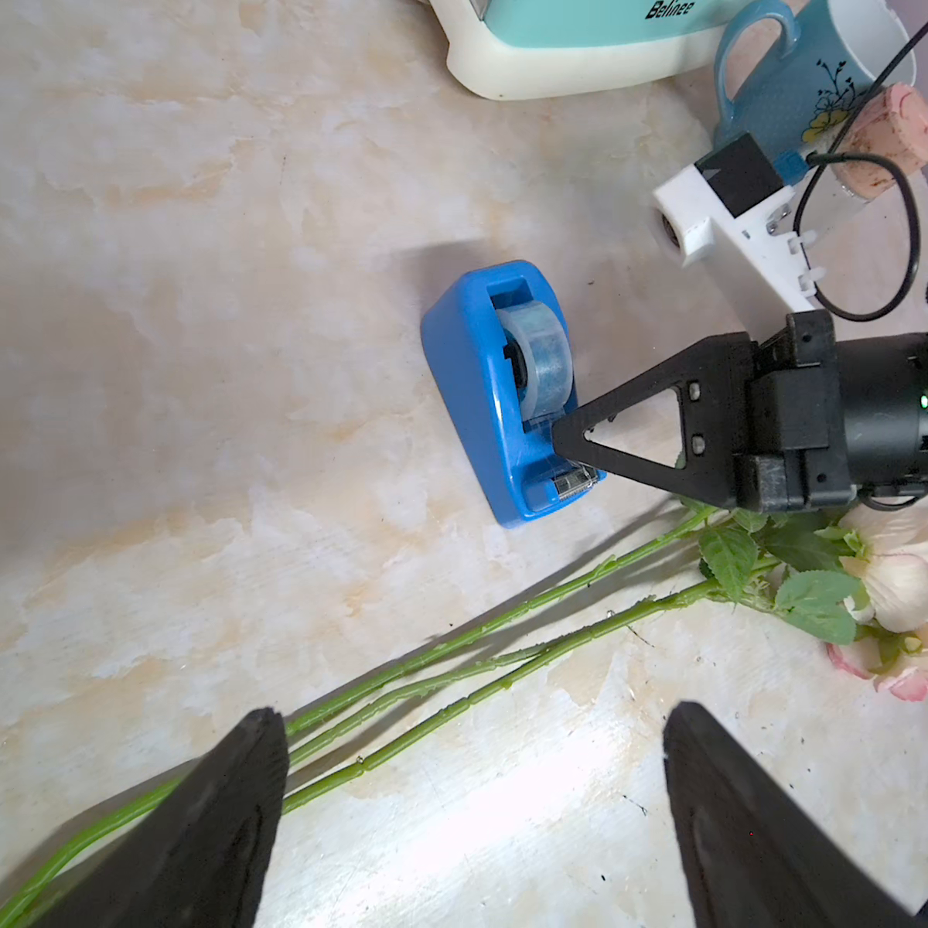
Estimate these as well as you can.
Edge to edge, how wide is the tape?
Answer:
0.066 meters
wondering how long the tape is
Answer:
0.110 meters
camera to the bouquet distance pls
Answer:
0.296 meters
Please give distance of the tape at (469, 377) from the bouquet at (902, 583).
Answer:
0.273 meters
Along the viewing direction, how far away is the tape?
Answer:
0.247 meters
